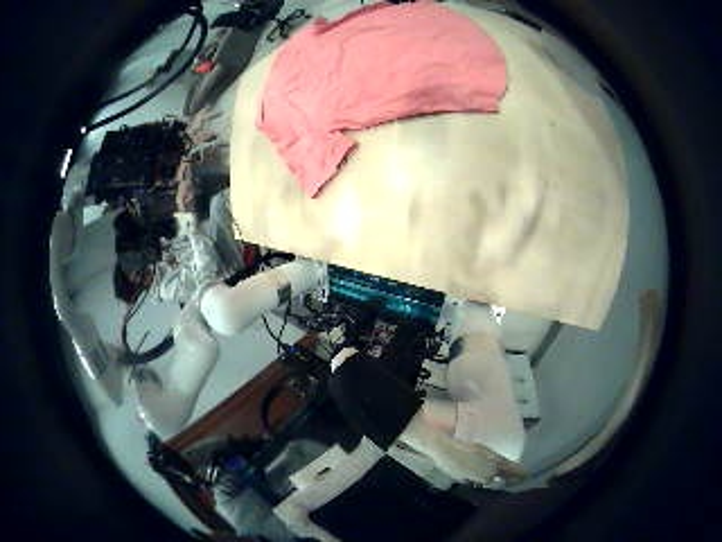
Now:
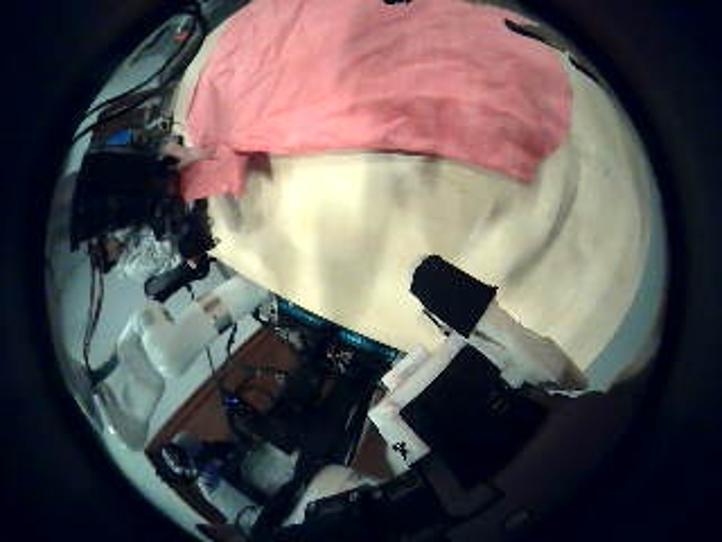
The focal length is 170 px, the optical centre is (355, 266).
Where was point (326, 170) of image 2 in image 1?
[380, 163]
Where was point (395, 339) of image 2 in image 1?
[438, 282]
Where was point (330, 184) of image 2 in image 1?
[383, 171]
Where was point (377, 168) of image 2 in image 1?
[411, 158]
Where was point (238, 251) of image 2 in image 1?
[302, 236]
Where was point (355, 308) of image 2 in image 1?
[404, 258]
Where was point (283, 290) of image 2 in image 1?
[342, 260]
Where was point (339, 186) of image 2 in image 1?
[389, 171]
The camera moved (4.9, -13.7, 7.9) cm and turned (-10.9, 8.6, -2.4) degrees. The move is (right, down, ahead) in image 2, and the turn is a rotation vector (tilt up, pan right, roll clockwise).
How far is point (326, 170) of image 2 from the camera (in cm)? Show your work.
Same point in image 1: (380, 163)
Lens distortion: too large to triangulate
Depth ≈ 17.3 cm
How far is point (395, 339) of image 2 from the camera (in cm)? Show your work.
Same point in image 1: (438, 282)
Lens distortion: small
Corrected for the turn = (438, 282) rotated by (10.9, -8.6, 2.4) degrees = (408, 252)
Disparity in y = 252 - 339 = -87 px
Pixels from centre = 252 - 266 = -14 px
Depth = (focal length · move down - pixels from centre · move ahead) / disparity = (170 · (-13.7) - (-14) · 7.9) / (-87) = (-2329 - (-110.6)) / (-87) = -2218.4 / (-87) = 25.5 cm
